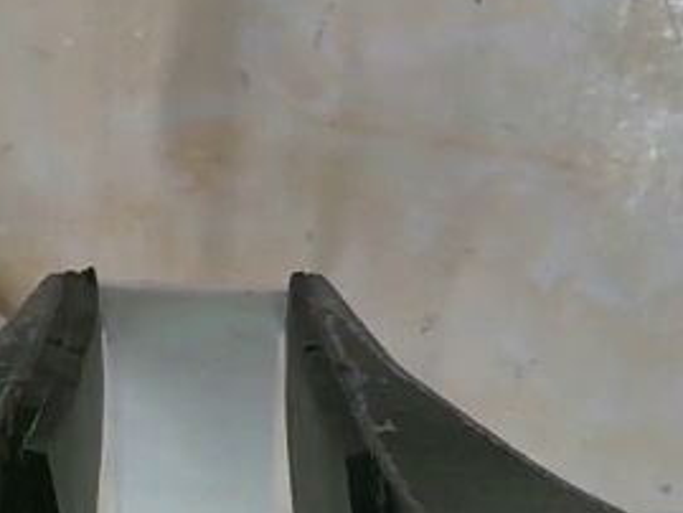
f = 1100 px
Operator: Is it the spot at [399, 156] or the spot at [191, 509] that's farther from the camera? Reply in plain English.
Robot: The spot at [399, 156] lies farther out.
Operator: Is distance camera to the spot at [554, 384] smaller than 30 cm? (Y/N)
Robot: Y
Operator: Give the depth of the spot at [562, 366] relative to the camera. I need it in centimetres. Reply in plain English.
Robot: Approximately 20.5 cm.
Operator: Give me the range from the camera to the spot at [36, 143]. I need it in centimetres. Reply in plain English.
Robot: Around 19.0 cm.
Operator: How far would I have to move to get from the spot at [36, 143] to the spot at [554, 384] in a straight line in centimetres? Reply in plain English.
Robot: Approximately 10.3 cm.
